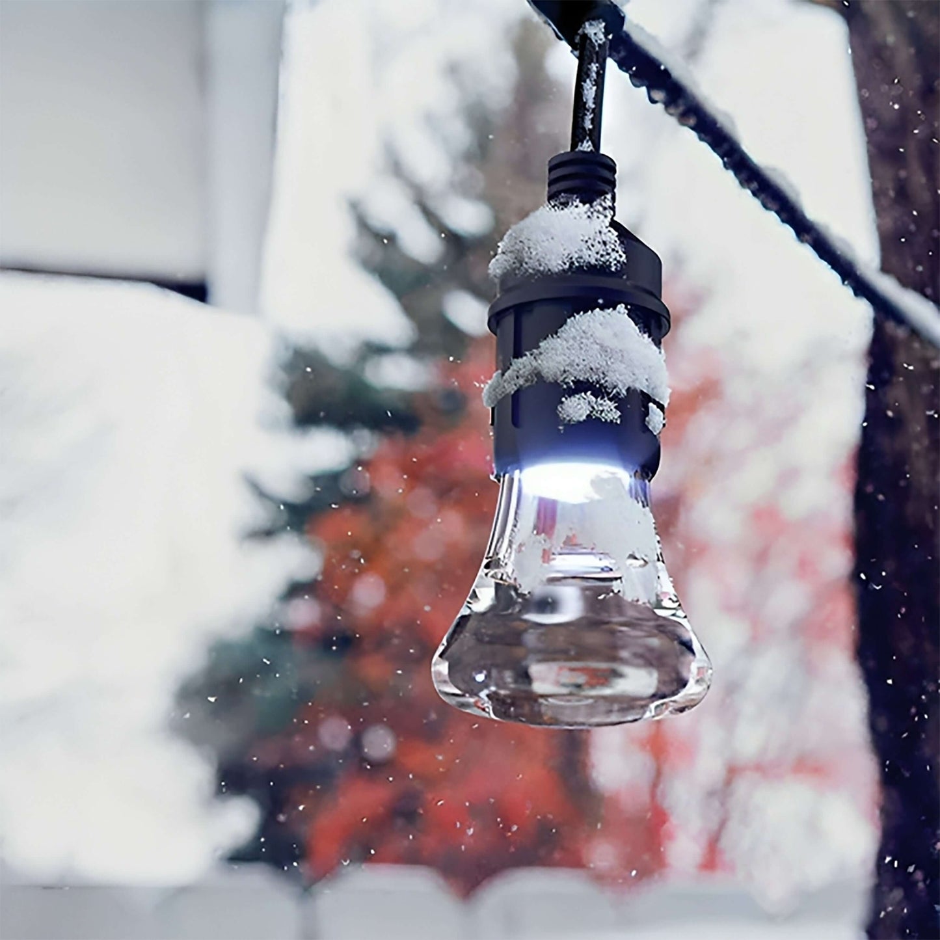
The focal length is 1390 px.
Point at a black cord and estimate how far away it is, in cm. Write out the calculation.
Location: (589, 86)
Edge pixels: (585, 149), (595, 20)
Size in pixels = √((595 - 585)² + (149 - 20)²) = 129 px
Physical size ≈ 3.3 cm
Depth = focal length × physical size / size in pixels = 1390 × 3.3 / 129 = 35.6 cm
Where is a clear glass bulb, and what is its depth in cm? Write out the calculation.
Location: (572, 609)
Edge pixels: (568, 726), (576, 464)
Size in pixels = √((576 - 568)² + (726 - 464)²) = 262 px
Physical size ≈ 6.3 cm
Depth = focal length × physical size / size in pixels = 1390 × 6.3 / 262 = 33.4 cm
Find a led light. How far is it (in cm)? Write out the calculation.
Location: (572, 467)
Edge pixels: (567, 726), (584, 33)
Size in pixels = √((584 - 567)² + (726 - 33)²) = 693 px
Physical size ≈ 16.9 cm
Depth = focal length × physical size / size in pixels = 1390 × 16.9 / 693 = 33.9 cm
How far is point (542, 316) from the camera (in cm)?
33.7
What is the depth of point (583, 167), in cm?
34.7
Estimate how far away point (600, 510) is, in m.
0.345
